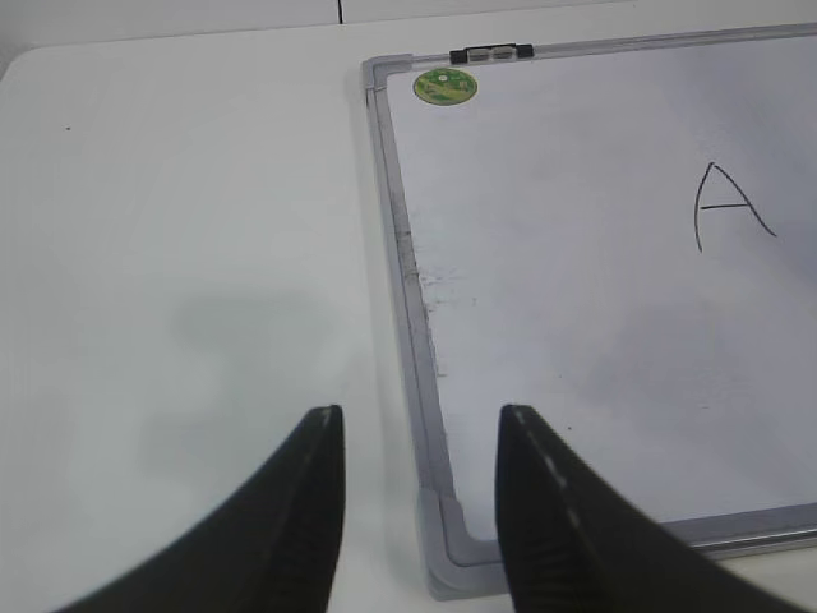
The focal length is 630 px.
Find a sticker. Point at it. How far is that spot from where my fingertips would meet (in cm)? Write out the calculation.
Where the fingertips would meet: at (423, 471), depth ≈ 12.0 cm
Sticker: at (441, 86), depth ≈ 54.3 cm
Forward = object depth - fingertip depth = 54.3 - 12.0 = 42.3 cm
Right of the fingertips ≈ 2.5 cm
Down from the fingertips ≈ -20.8 cm
Distance = √(forward² + right² + down²) = √(42.3² + 2.5² + (-20.8)²) = 47.2 cm
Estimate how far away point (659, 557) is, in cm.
7.1
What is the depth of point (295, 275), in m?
0.417
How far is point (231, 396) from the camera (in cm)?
36.0
